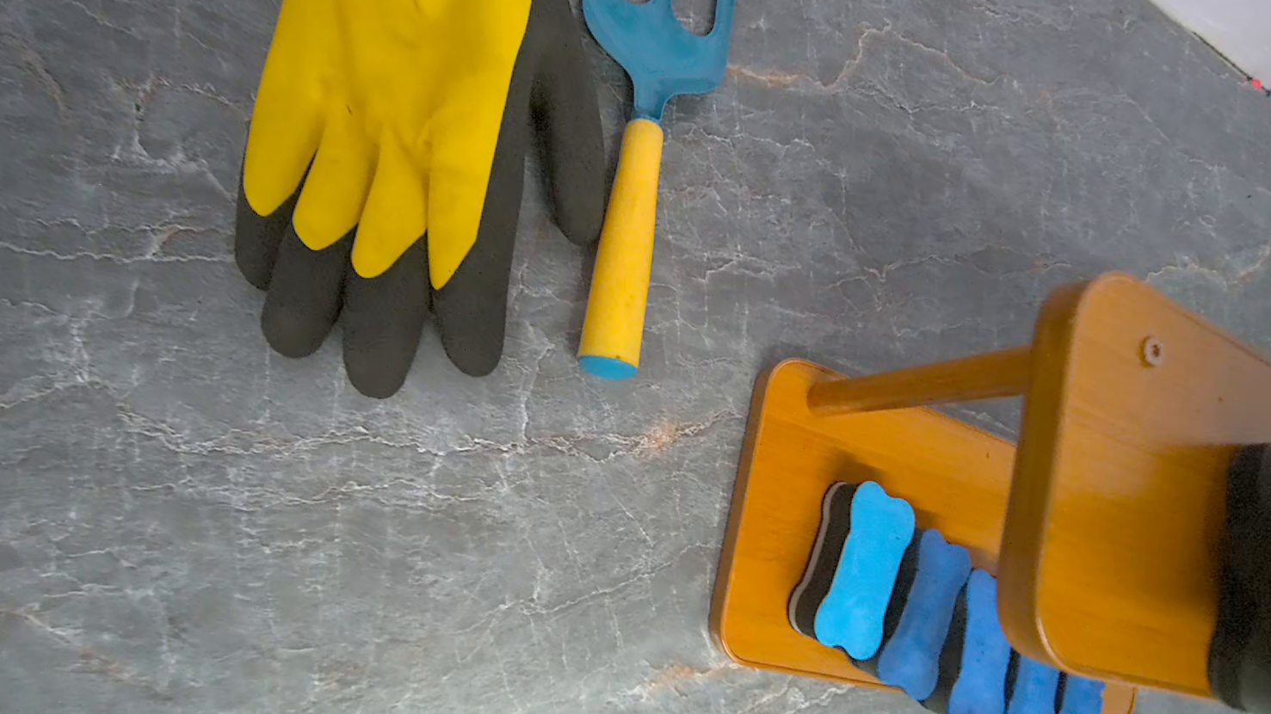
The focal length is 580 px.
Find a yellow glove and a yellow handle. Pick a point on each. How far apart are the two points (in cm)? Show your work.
Yellow glove: at (426, 32), depth ≈ 21.6 cm
Yellow handle: at (615, 315), depth ≈ 22.9 cm
Offset in the image plane ≈ 11.9 cm
Depth offset = 22.9 − 21.6 = 1.3 cm
Straight-line distance = √(offset in the image plane² + depth offset²) = √(11.9² + 1.3²) = 12.0 cm
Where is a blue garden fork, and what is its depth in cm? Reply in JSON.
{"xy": [673, 60], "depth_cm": 25.4}
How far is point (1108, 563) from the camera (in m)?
0.144
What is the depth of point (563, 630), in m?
0.242
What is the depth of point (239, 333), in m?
0.205
